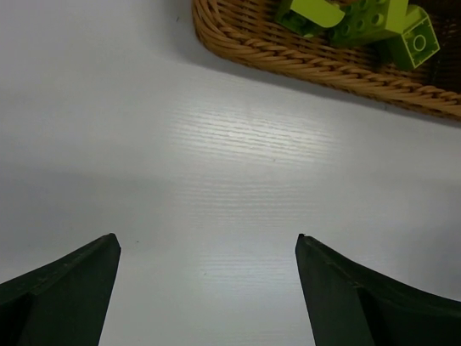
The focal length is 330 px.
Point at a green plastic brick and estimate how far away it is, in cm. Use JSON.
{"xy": [373, 19], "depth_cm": 26.0}
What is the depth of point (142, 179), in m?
0.302
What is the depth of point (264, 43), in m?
0.245
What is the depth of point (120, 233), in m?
0.307
